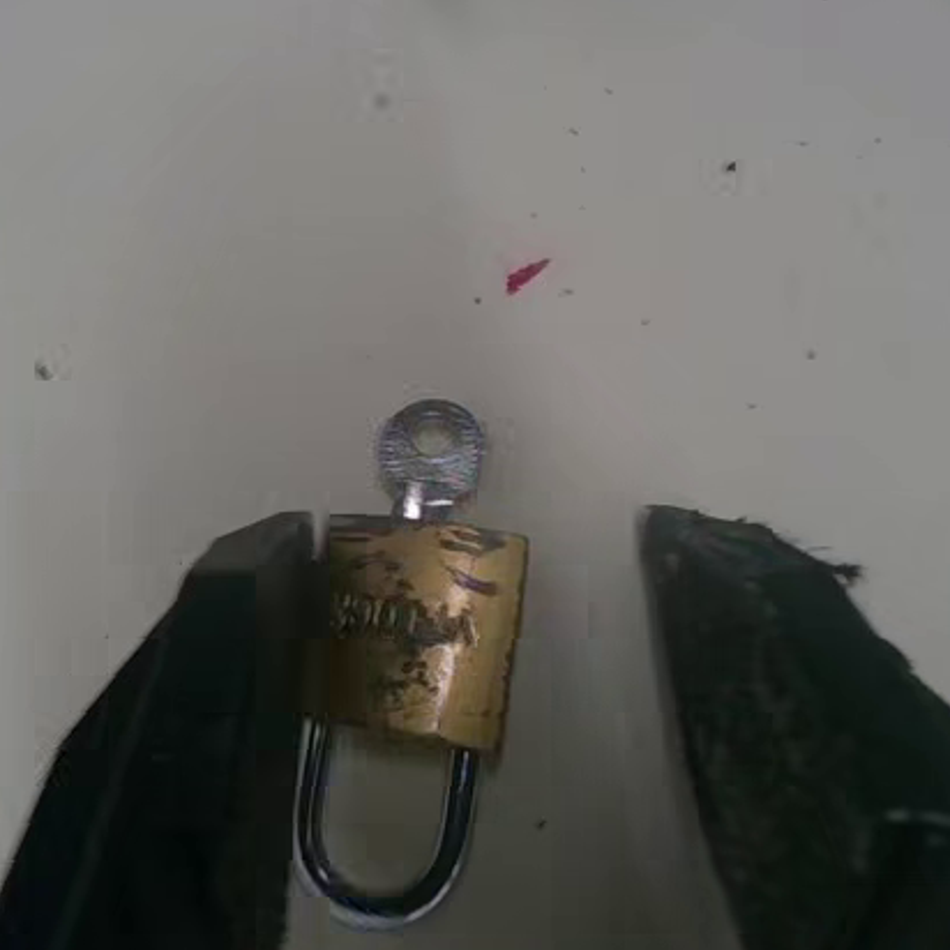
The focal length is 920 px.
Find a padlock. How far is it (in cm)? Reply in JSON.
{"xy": [427, 591], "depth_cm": 9.3}
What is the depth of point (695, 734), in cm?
9.2
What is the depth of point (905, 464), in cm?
10.2
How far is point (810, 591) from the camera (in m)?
0.08
